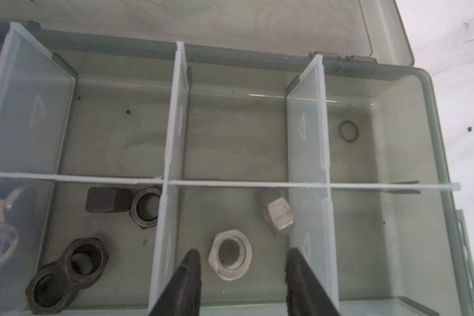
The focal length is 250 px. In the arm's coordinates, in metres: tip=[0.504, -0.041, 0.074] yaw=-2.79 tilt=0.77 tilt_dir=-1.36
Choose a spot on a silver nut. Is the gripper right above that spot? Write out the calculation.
Silver nut: at (229, 271)
Spot straight below the gripper: (228, 243)
Offset right in the image ≈ 0.000 m
Offset up in the image ≈ -0.014 m
Image right, in the arm's axes = (cos(yaw), sin(yaw)) = (cos(-2.79), sin(-2.79)) = (-0.939, -0.344)
Image up, in the arm's axes = (-sin(yaw), cos(yaw)) = (0.344, -0.939)
Move = offset right · image right + offset up · image up = 0.000 · (-0.939, -0.344) + (-0.014) · (0.344, -0.939) = (-0.005, 0.013) m
New position = tip + move = (0.504, -0.041) + (-0.005, 0.013) = (0.499, -0.028) m
Distance to move = √((-0.005)² + 0.013²) = 0.014 m
Lined up (within 0.02 m)? 0.014 < 0.02, so yes
